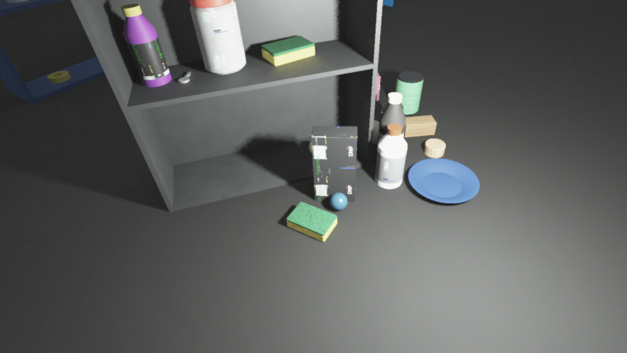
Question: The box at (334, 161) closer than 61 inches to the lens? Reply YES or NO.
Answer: YES.

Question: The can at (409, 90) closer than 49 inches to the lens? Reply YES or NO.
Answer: YES.

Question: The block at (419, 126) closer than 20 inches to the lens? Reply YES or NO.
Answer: NO.

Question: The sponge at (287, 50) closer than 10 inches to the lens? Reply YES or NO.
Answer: NO.

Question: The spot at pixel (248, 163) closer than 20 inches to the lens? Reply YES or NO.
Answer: NO.

